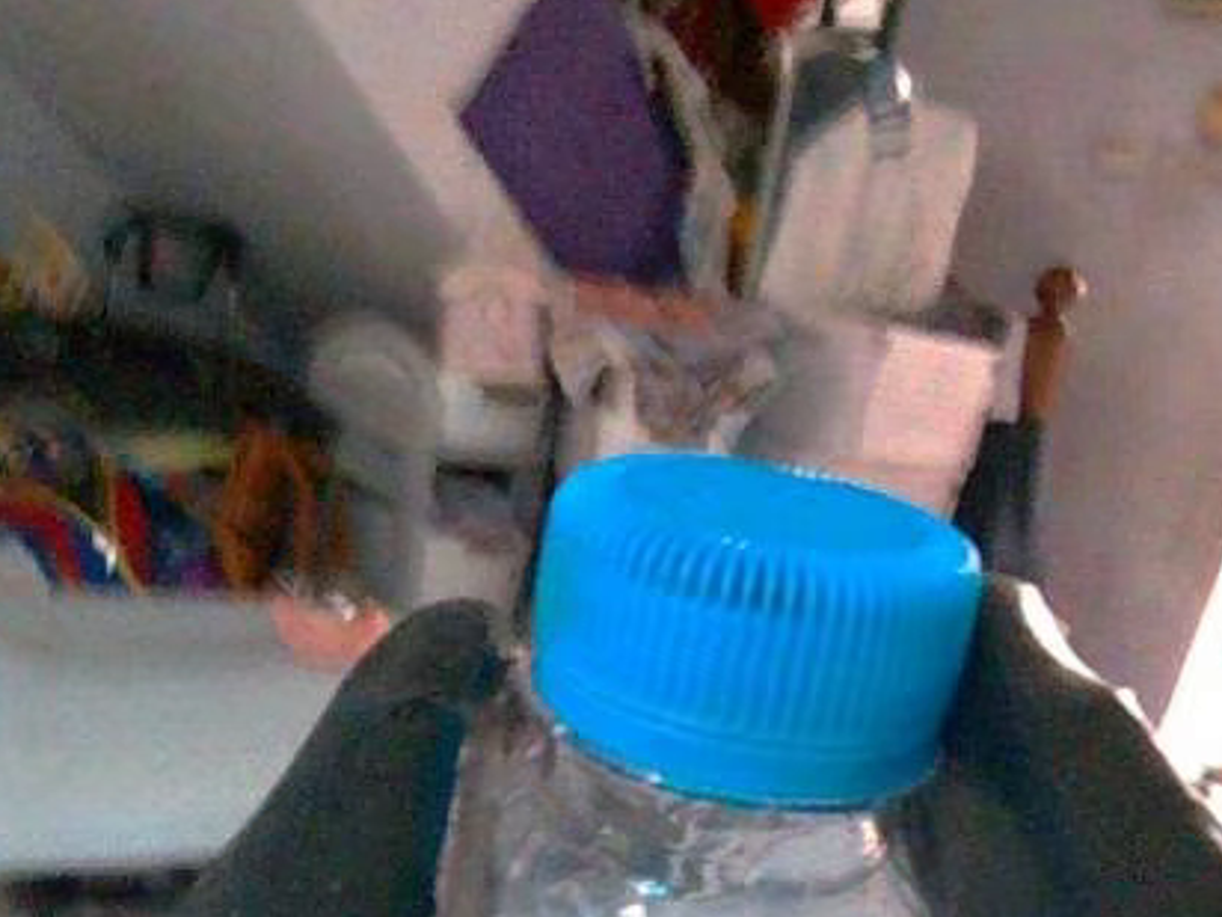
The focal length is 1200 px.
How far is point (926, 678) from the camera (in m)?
0.08
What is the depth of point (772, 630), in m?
0.07
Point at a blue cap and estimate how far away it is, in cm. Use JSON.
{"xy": [757, 630], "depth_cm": 7.2}
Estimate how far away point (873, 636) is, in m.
0.07
